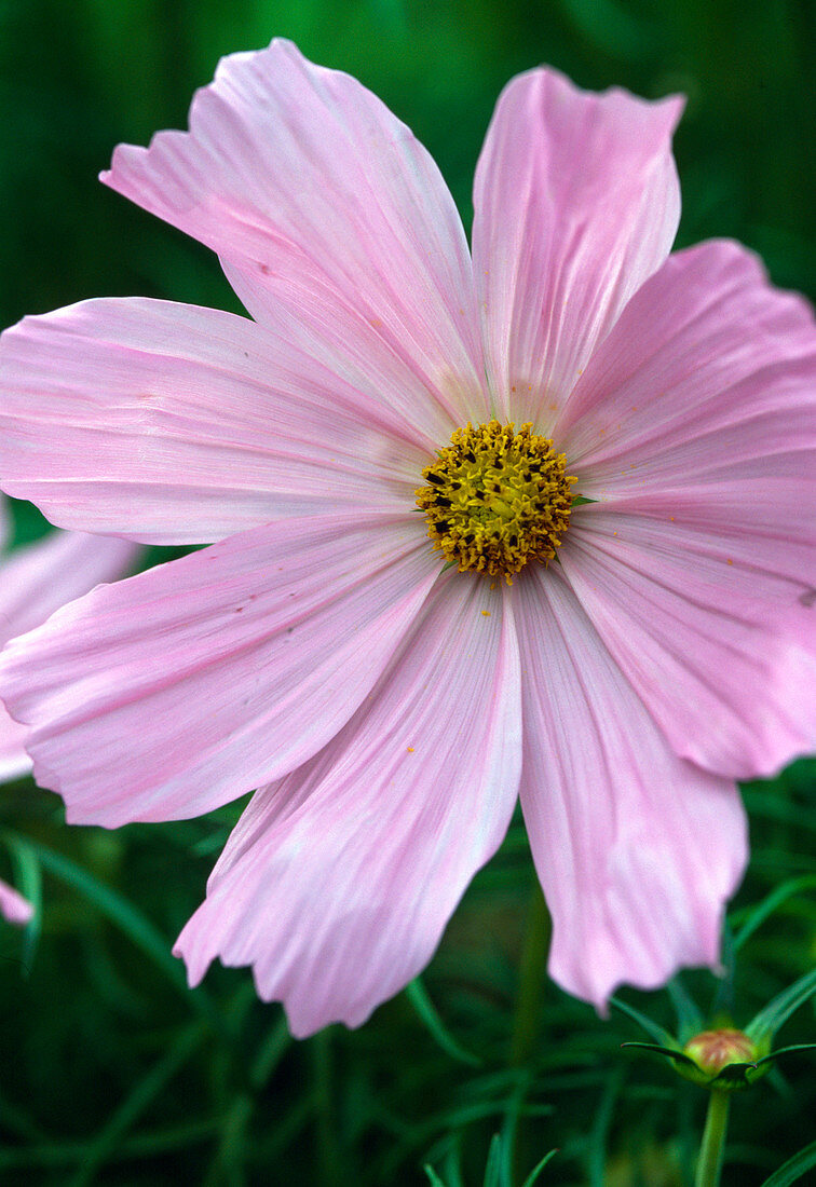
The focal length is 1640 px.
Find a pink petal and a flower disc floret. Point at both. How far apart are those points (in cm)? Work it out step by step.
Pink petal: pixel (376, 826), depth ≈ 15.0 cm
Flower disc floret: pixel (497, 499), depth ≈ 16.6 cm
Gap in the image plane ≈ 3.3 cm
Depth gap = 16.6 − 15.0 = 1.6 cm
Total distance = √(gap in the image plane² + depth gap²) = √(3.3² + 1.6²) = 3.7 cm
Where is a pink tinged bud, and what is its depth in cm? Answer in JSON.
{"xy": [720, 1049], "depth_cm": 15.8}
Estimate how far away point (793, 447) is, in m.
0.14
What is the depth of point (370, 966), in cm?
14.2
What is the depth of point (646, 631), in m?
0.15
